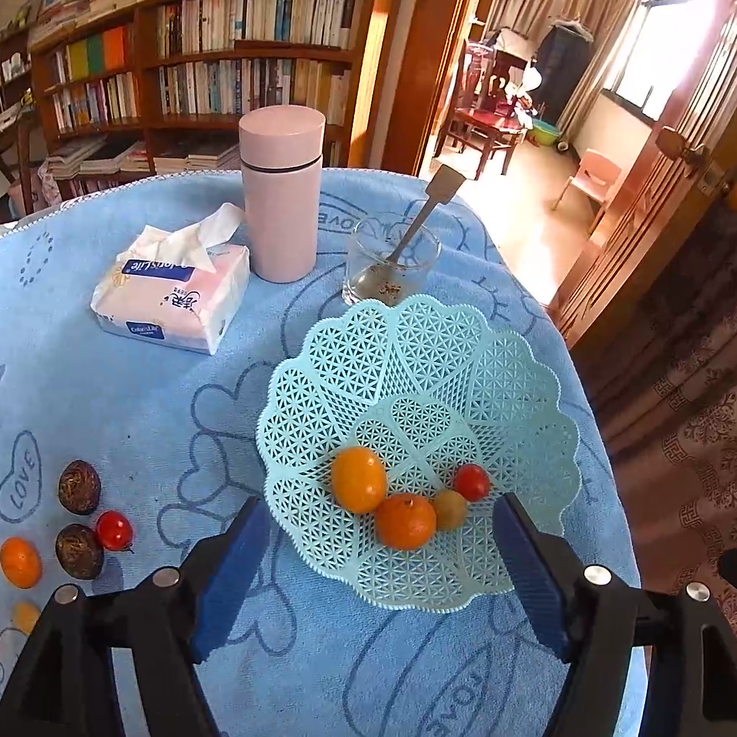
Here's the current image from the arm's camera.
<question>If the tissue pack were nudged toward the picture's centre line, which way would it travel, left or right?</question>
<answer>Right</answer>
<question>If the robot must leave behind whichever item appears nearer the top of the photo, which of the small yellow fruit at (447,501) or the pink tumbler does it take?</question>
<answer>The small yellow fruit</answer>
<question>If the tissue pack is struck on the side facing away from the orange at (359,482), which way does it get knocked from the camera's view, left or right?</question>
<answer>Right</answer>
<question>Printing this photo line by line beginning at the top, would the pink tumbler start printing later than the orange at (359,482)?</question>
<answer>No</answer>
